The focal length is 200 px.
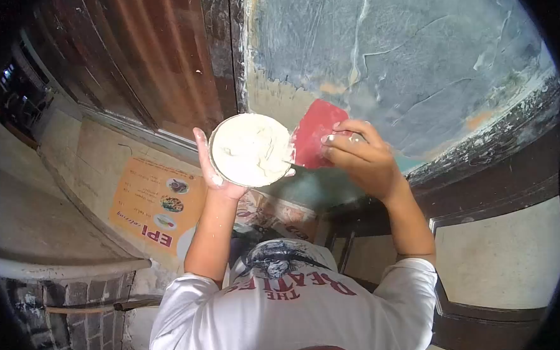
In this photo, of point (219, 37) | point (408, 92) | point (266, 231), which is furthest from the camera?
point (266, 231)

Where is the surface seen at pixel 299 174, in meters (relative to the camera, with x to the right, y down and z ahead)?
(0.093, -0.004, 0.925)

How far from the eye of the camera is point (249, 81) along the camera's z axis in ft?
1.529

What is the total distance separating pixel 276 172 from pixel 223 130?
12.4cm

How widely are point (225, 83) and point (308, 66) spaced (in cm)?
27.1

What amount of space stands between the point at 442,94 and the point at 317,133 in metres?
0.297

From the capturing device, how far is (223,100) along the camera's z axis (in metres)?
0.602

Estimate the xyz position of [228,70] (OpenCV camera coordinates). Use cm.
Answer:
(-13.9, -28.3, 45.9)

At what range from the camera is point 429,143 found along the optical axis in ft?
1.352

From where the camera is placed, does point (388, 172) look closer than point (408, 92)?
Yes

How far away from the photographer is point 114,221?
1239 mm

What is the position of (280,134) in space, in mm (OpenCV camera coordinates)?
(1, -77, 368)

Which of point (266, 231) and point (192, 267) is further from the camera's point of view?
point (266, 231)

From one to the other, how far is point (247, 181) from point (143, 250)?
149.9 cm

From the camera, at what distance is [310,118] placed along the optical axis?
309 millimetres

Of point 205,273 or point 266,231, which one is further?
point 266,231

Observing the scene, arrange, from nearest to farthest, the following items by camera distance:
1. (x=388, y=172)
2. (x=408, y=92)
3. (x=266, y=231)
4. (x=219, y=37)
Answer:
1. (x=388, y=172)
2. (x=408, y=92)
3. (x=219, y=37)
4. (x=266, y=231)

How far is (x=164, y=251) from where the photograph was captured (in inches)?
50.39

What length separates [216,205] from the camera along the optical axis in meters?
0.335

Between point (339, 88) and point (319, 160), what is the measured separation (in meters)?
0.225

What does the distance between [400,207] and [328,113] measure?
197 mm

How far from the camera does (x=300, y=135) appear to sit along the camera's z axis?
31.1cm

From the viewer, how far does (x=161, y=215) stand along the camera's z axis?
1364 mm
